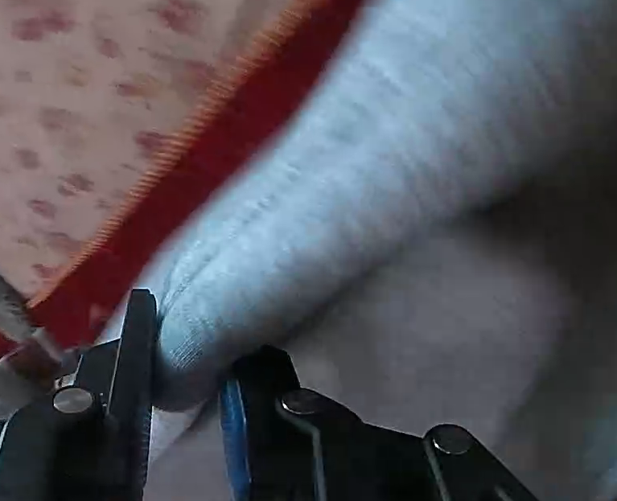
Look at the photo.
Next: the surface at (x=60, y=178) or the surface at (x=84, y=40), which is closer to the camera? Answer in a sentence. Of the surface at (x=60, y=178) and the surface at (x=84, y=40), the shallower in depth is the surface at (x=84, y=40).
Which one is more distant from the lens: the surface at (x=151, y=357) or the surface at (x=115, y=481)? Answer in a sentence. Of the pair the surface at (x=151, y=357) and the surface at (x=115, y=481), the one farther out is the surface at (x=151, y=357).
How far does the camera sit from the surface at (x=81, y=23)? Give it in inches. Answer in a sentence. The surface at (x=81, y=23) is at a depth of 11.7 inches.
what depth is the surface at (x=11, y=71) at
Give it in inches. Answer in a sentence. The depth of the surface at (x=11, y=71) is 13.1 inches.
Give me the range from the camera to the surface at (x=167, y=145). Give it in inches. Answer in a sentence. The distance from the camera to the surface at (x=167, y=145) is 14.3 inches.
